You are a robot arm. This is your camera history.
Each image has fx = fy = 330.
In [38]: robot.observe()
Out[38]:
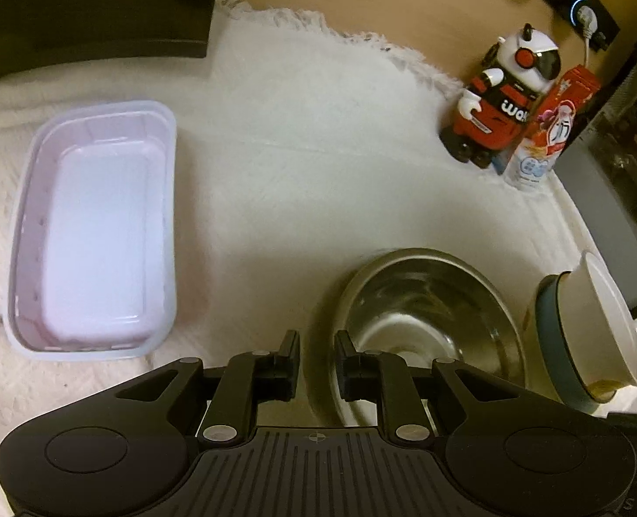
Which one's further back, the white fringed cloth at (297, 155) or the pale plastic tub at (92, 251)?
white fringed cloth

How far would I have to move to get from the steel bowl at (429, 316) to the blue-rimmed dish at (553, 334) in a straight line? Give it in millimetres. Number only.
112

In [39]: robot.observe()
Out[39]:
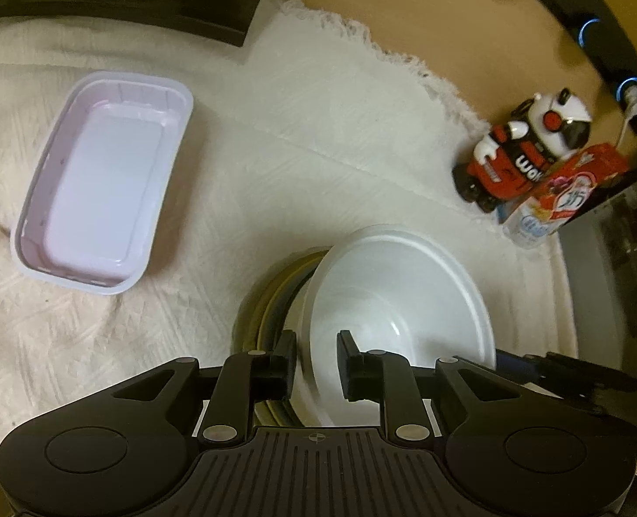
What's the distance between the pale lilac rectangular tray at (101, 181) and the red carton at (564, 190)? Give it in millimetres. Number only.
556

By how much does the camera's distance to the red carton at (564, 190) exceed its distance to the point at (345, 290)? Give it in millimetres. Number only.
161

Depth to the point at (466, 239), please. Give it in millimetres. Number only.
430

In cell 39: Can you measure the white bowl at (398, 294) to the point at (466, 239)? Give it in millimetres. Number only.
268

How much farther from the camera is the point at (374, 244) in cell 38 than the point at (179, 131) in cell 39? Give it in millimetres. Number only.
95

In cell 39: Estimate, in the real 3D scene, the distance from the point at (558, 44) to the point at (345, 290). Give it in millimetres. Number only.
472

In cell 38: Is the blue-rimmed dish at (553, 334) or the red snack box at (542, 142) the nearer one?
blue-rimmed dish

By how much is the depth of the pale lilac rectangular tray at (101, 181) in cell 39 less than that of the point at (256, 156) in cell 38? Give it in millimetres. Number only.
90

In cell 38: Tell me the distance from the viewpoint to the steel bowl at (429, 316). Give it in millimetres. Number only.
256

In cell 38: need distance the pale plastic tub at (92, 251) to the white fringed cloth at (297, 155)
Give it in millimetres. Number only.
219

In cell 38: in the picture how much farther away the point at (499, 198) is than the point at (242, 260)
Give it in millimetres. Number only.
183

